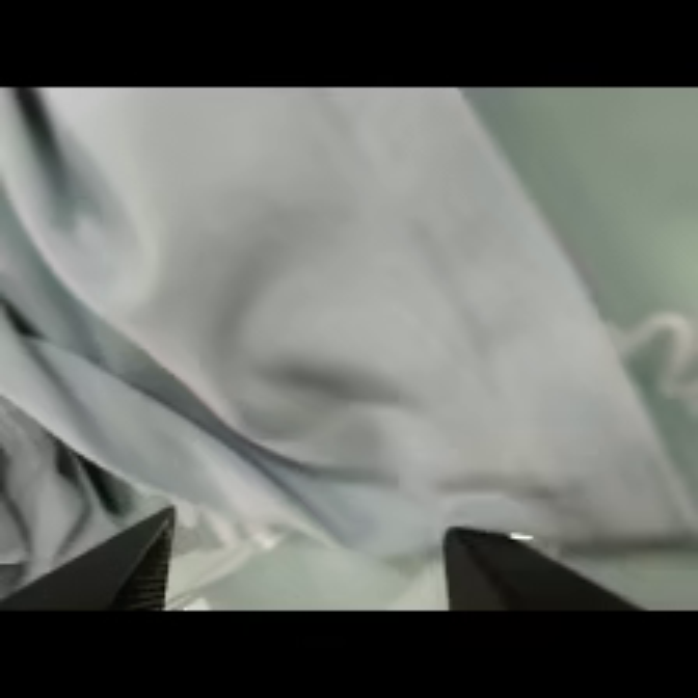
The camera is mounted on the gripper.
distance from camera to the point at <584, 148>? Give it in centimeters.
11.9 cm
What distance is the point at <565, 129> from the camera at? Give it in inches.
4.7 in
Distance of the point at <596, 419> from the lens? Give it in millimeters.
143 mm
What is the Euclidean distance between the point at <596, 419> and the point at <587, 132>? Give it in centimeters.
5.6 cm
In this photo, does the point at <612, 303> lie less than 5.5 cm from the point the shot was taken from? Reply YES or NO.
NO
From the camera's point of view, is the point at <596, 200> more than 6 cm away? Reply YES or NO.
YES
